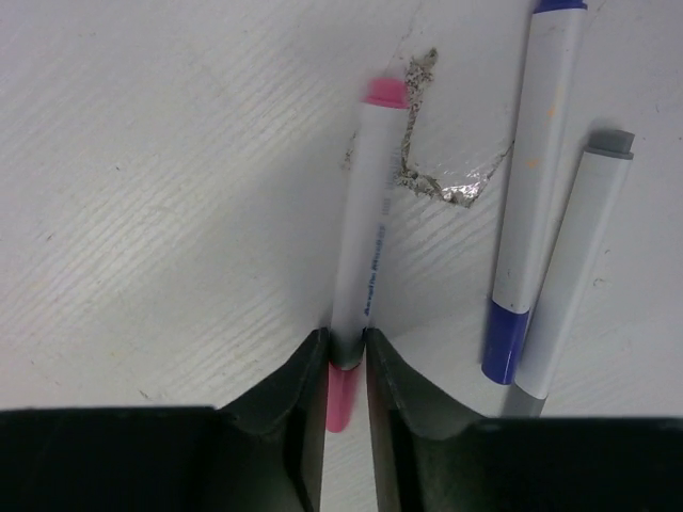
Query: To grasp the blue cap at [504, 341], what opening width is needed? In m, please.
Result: 0.012 m
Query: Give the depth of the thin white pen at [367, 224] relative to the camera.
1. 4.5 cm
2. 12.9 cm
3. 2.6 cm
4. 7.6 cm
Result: 2
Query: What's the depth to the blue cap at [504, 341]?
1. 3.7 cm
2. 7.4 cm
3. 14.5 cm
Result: 3
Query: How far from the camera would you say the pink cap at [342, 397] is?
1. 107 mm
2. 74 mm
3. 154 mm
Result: 3
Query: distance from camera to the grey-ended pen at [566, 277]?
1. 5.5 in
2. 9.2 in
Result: 1
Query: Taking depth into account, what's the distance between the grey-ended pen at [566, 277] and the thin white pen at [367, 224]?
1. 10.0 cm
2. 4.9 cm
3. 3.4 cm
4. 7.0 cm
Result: 4
